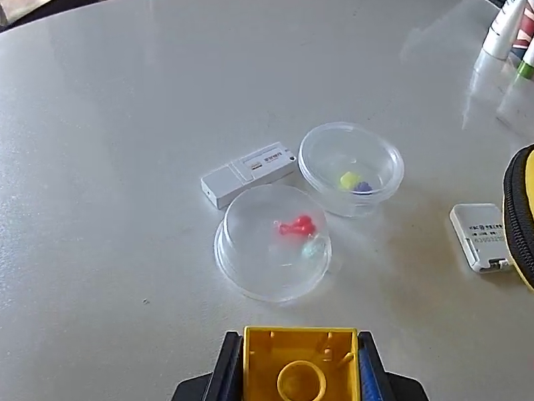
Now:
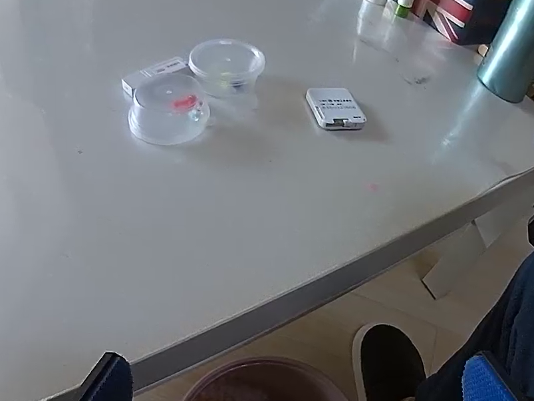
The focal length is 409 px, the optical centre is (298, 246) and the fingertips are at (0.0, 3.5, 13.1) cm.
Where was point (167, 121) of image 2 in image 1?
[271, 261]
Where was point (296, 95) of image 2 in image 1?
[435, 212]
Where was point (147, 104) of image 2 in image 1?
[240, 227]
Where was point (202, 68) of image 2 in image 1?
[319, 177]
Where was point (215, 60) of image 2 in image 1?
[336, 162]
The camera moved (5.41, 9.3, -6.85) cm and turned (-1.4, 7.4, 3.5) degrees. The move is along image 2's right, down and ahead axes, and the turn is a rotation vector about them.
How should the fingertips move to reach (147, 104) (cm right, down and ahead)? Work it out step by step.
Same point in image 1: (240, 227)
Lens distortion: too large to triangulate
Depth by eye ≈ 27.3 cm
Right of the camera ≈ -11.1 cm
Down from the camera ≈ -10.5 cm
Offset = (right, down, depth) - fingertips = (-11.1, -10.5, 27.3) - (0.0, 3.5, 13.1) = (-11.1, -14.0, 14.2) cm
Between the fingers? no
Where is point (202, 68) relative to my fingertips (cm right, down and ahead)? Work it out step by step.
Same point in image 1: (319, 177)
Lens distortion: too large to triangulate
Depth by eye ≈ 28.8 cm
Right of the camera ≈ -7.4 cm
Down from the camera ≈ -13.7 cm
Offset = (right, down, depth) - fingertips = (-7.4, -13.7, 28.8) - (0.0, 3.5, 13.1) = (-7.4, -17.2, 15.7) cm
Between the fingers? no
